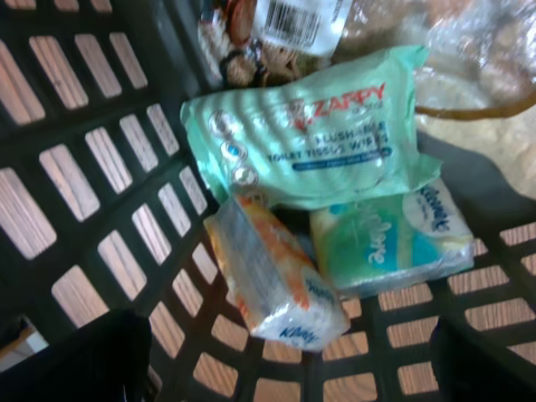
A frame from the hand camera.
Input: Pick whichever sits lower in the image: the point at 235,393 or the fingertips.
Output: The point at 235,393
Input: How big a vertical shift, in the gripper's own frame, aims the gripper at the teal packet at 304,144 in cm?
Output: Up: 2.0cm
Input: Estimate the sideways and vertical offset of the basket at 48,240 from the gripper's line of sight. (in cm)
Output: Left: 7.3cm / up: 1.3cm
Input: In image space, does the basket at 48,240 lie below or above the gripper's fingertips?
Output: Above
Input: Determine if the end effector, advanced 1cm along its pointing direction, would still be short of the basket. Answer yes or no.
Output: Yes
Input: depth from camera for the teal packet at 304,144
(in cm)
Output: 17.5cm
